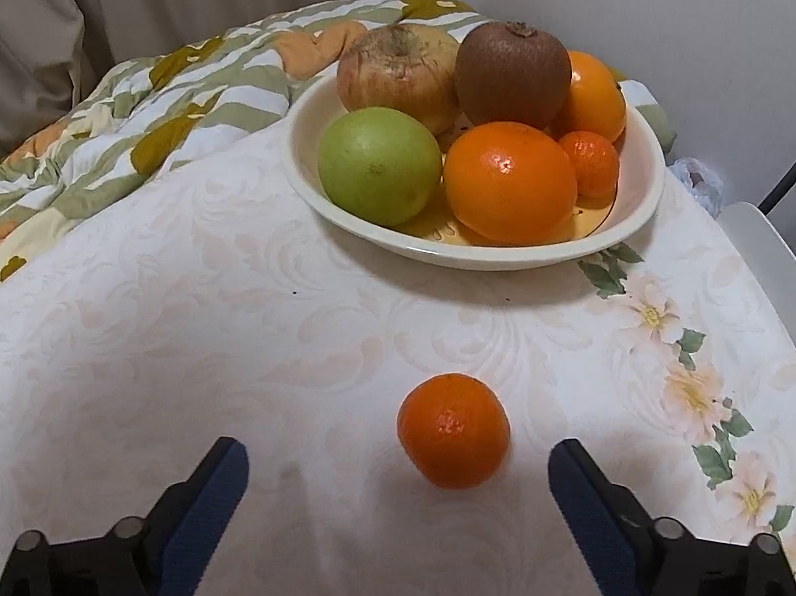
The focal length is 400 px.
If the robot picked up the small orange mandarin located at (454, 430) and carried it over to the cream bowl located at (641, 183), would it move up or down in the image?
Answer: up
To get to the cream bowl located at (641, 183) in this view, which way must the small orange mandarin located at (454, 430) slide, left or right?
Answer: right
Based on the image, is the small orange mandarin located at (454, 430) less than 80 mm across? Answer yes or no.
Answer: yes
